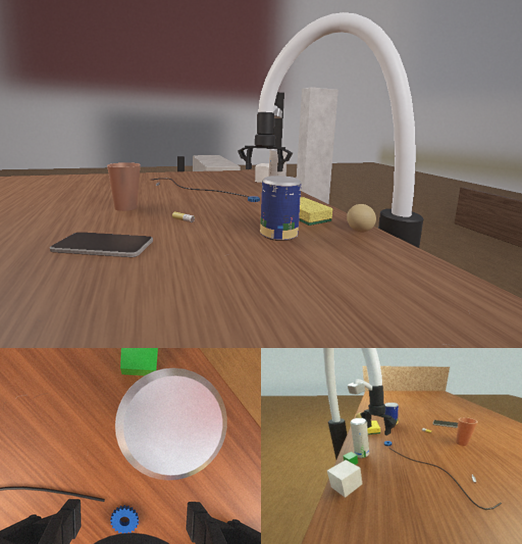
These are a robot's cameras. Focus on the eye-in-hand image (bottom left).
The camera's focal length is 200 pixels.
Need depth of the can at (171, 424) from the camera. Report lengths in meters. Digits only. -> 0.090
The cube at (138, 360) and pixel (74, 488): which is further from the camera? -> pixel (74, 488)
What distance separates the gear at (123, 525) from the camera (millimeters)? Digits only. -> 239
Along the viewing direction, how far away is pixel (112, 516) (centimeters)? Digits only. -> 23.5
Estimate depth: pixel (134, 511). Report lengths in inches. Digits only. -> 9.3
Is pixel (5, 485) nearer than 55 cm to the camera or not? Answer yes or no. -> Yes.
